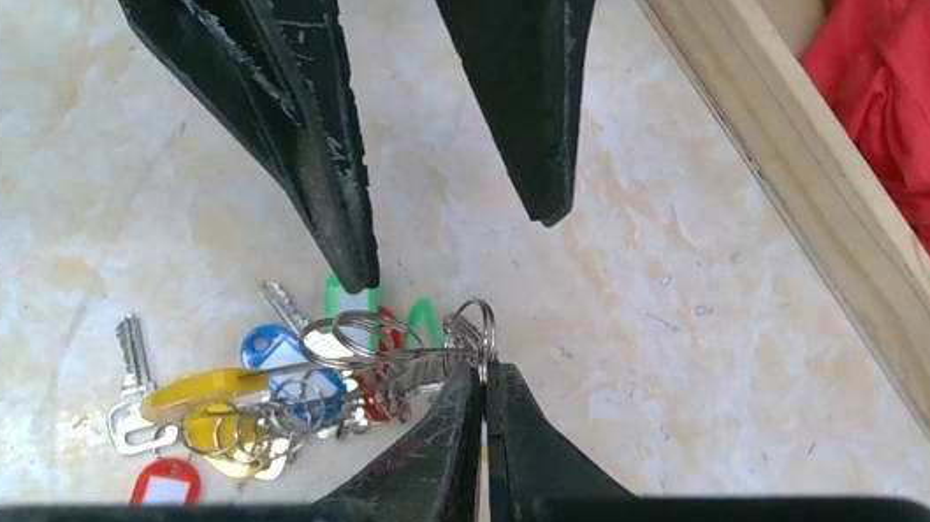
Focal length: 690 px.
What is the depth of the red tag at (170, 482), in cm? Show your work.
Real span ~ 2.2 cm
Edges: (136, 482), (199, 482)
Span in pixels = 199 - 136 = 63 px
Distance from the camera = focal length * real span / span in pixels = 690 * 2.2 / 63 = 24.1 cm
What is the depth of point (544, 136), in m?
0.157
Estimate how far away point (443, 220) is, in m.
0.320
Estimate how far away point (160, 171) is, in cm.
28.5
